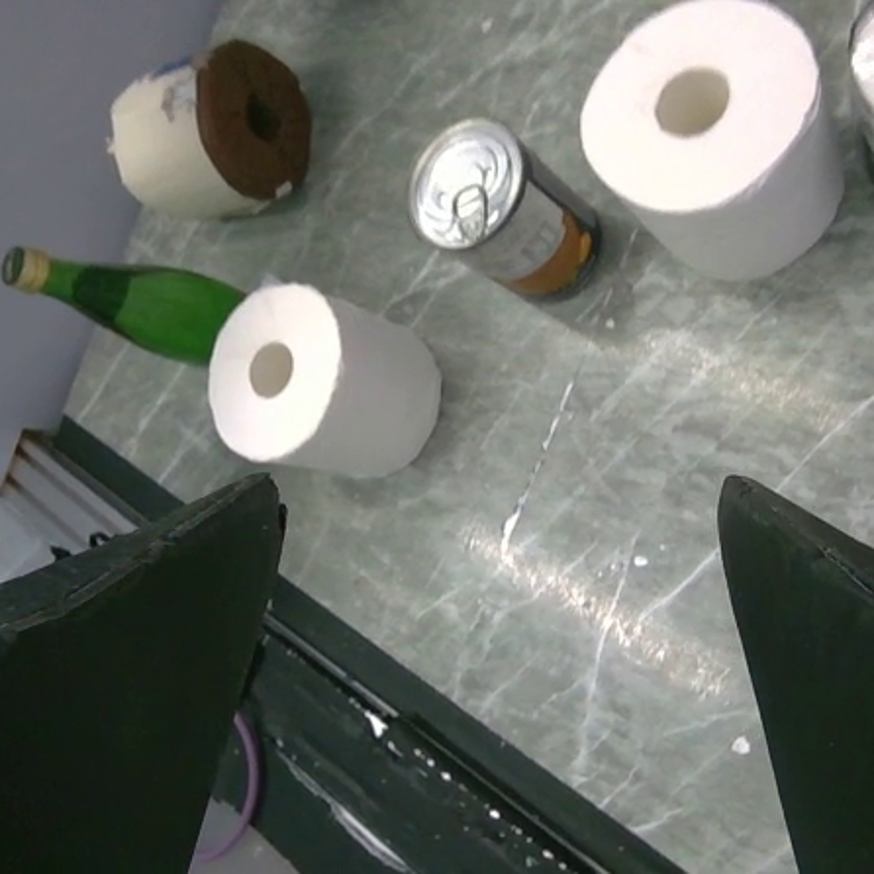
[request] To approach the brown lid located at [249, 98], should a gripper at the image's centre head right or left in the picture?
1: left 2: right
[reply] 1
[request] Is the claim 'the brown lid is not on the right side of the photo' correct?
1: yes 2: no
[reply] 1
